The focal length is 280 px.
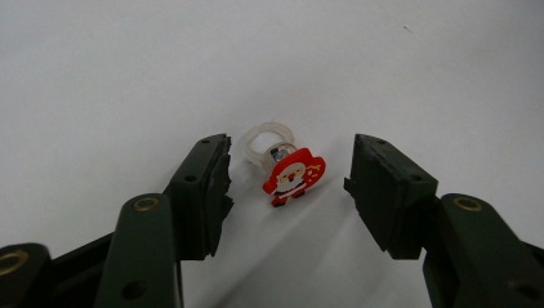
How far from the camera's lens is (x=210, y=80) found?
0.130m

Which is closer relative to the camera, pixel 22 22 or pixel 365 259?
pixel 365 259

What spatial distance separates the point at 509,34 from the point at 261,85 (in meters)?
0.151

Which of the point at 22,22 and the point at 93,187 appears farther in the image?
the point at 22,22

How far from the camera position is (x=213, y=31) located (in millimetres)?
141

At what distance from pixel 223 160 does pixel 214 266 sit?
0.040m

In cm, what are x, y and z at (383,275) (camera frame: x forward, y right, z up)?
(10.4, 4.2, -4.6)

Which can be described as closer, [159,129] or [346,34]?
[159,129]

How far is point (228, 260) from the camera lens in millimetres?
101

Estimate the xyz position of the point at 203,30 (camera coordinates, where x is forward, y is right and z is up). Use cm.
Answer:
(14.1, -3.5, 6.3)

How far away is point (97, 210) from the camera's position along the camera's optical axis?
10.4 centimetres

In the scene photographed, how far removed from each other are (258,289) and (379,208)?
52 mm

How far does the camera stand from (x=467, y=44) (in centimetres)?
15.5

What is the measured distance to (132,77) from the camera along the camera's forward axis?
0.127m

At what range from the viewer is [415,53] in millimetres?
149

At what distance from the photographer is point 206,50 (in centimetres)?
13.7

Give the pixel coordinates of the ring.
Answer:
(286, 166)

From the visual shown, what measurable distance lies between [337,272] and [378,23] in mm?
131
